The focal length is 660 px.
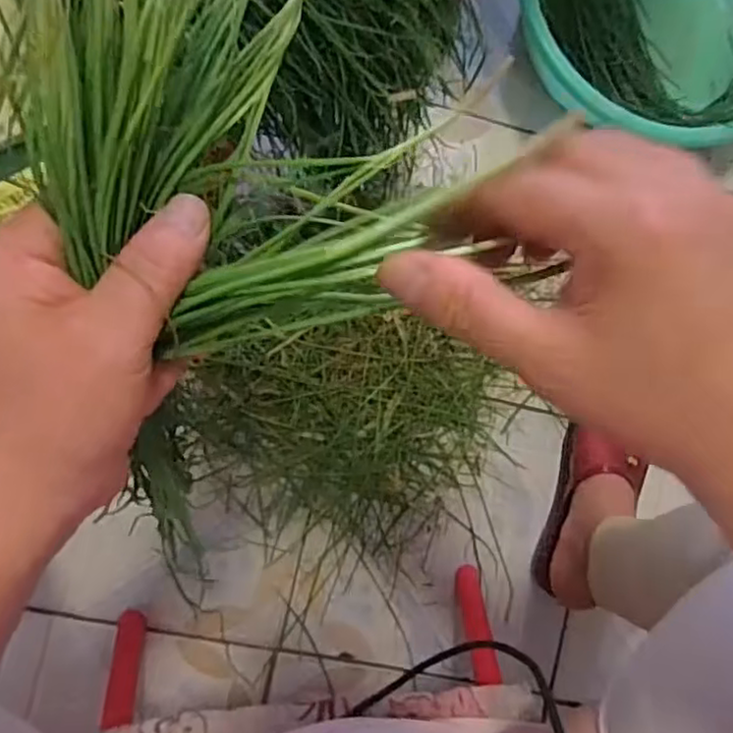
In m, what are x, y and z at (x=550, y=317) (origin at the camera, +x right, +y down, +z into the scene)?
(0.051, -0.014, 0.177)

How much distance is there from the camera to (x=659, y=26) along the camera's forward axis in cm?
71.2

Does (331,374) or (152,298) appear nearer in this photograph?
(152,298)

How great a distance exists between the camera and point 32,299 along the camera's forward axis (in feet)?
0.654

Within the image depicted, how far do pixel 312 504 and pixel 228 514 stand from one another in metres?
0.086

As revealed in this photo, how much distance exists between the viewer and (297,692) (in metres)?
0.690

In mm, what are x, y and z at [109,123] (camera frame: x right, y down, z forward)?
(-72, -69, 186)

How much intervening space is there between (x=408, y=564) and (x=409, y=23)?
516 mm

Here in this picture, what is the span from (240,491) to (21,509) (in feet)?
1.607

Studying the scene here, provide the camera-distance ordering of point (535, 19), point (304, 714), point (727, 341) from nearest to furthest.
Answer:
point (727, 341) < point (304, 714) < point (535, 19)

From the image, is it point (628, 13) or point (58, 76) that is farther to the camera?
point (628, 13)

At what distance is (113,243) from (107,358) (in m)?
0.036

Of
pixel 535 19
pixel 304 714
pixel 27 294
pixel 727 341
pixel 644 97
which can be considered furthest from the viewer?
pixel 644 97

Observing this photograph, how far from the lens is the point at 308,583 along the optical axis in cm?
69.4

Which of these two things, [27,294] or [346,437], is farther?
[346,437]

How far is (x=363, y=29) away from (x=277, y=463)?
0.426 m

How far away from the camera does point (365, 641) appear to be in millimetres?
697

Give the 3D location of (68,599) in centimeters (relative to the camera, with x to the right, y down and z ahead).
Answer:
(-28.7, 22.4, 66.2)

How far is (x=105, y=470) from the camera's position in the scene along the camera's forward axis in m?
0.215

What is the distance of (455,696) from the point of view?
46.6cm

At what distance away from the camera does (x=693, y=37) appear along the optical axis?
0.700 metres

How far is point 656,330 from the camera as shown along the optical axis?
165 mm

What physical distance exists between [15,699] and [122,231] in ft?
2.044
